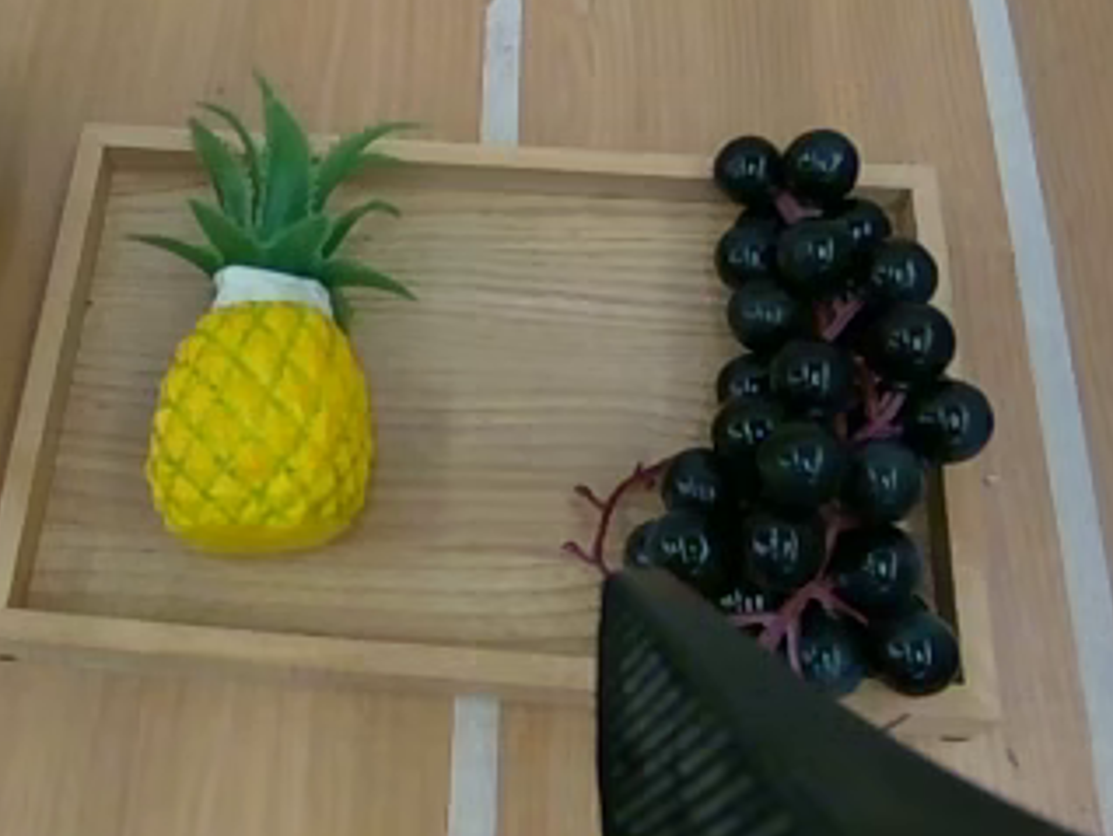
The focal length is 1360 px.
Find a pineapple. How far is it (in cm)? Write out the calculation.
Pixel: (260, 456)
Endpoints: (269, 85), (283, 550)
Span in pixels = √((283 - 269)² + (550 - 85)²) = 465 px
Actual span ≈ 12.3 cm
Depth = focal length · actual span / span in pixels = 1360 · 12.3 / 465 = 36.0 cm
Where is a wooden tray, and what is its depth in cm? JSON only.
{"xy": [561, 341], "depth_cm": 40.1}
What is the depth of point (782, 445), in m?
0.322
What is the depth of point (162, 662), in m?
0.360
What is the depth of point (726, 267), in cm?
38.2
